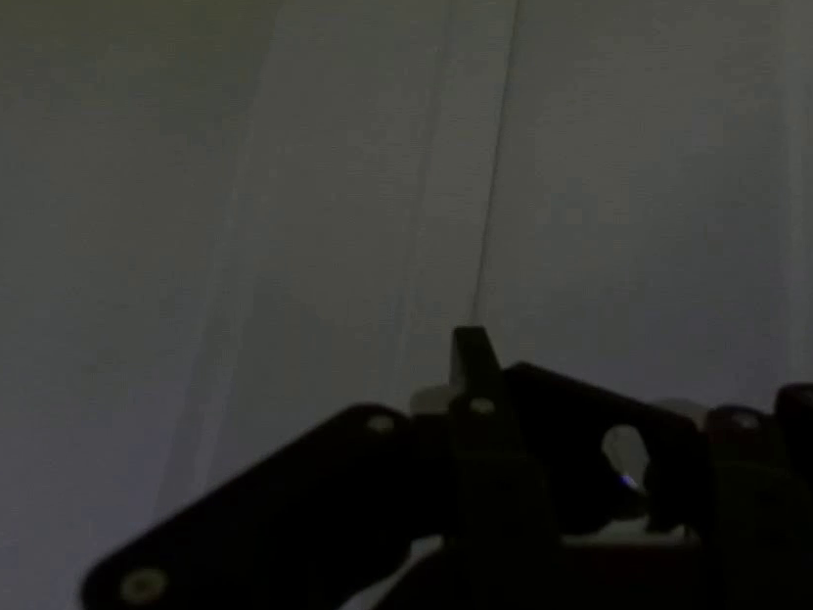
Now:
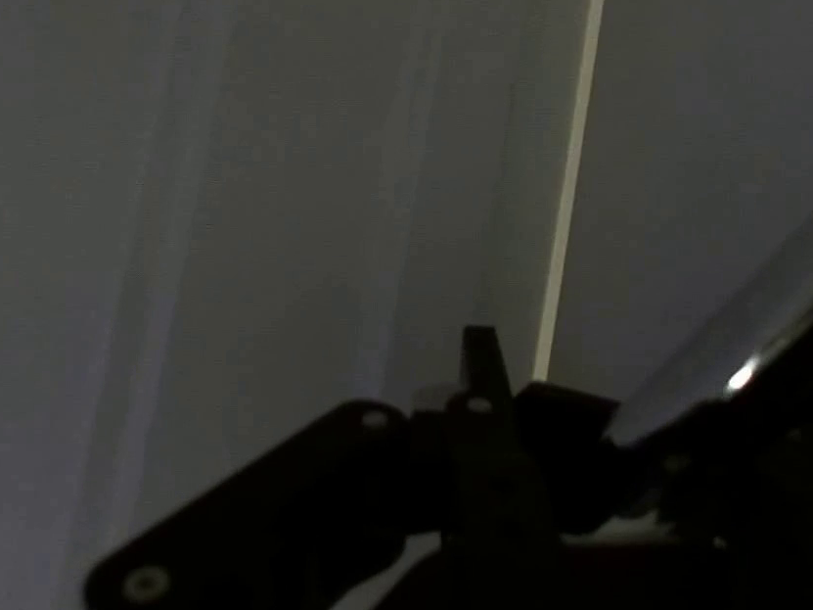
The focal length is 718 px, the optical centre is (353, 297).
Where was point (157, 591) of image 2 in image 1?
on the gripper
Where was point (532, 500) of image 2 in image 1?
on the gripper
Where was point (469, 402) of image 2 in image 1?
on the gripper
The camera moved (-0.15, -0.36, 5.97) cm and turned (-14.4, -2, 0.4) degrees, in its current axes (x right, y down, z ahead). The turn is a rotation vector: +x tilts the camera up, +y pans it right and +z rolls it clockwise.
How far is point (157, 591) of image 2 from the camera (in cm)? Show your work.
Same point in image 1: it moves with the camera, so can't triangulate
Depth ≈ 8.4 cm
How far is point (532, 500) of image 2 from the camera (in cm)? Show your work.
Same point in image 1: it moves with the camera, so can't triangulate
Depth ≈ 9.5 cm
